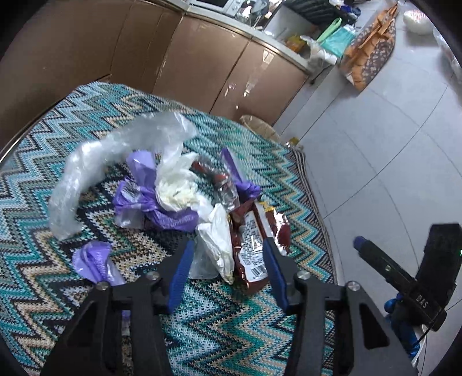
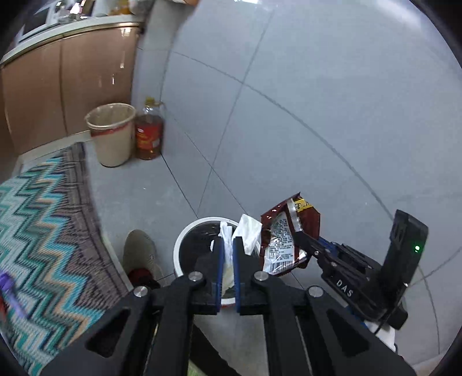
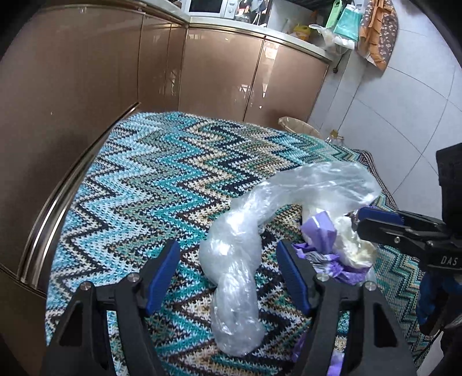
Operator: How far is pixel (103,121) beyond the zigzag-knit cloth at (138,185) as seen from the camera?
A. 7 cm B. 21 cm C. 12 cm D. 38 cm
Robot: C. 12 cm
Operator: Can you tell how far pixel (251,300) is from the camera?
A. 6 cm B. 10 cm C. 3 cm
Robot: B. 10 cm
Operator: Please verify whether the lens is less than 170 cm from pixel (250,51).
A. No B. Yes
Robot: B. Yes
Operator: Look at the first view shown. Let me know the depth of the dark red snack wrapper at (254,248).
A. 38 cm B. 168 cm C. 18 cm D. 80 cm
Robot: C. 18 cm
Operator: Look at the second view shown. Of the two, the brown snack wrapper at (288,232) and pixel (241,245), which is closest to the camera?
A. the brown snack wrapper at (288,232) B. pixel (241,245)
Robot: B. pixel (241,245)
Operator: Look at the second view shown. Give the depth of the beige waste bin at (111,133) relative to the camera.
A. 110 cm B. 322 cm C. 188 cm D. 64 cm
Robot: D. 64 cm
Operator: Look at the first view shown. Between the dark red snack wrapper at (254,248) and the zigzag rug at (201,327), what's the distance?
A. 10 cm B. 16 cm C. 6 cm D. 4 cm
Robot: A. 10 cm
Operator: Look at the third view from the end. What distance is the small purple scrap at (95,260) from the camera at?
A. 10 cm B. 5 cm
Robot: A. 10 cm
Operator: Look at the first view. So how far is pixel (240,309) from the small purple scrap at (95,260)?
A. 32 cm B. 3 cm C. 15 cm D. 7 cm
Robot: C. 15 cm
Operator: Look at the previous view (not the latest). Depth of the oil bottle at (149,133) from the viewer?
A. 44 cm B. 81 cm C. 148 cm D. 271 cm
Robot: B. 81 cm
